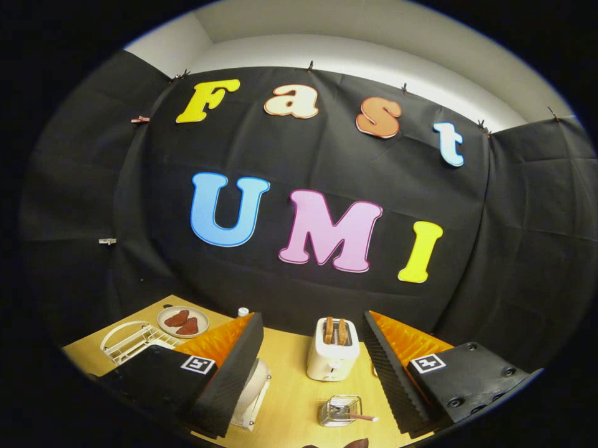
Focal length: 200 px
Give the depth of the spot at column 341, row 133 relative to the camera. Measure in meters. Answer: That's 0.695 m.
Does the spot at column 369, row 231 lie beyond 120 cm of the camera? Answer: no
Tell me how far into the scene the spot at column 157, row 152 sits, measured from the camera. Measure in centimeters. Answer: Depth: 72.5 cm.
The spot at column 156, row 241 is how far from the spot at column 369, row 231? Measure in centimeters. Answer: Around 89.7 cm, point to point.
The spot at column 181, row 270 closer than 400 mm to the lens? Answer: no
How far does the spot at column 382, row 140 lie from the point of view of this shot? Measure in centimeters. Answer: I'd estimate 69.8 cm.
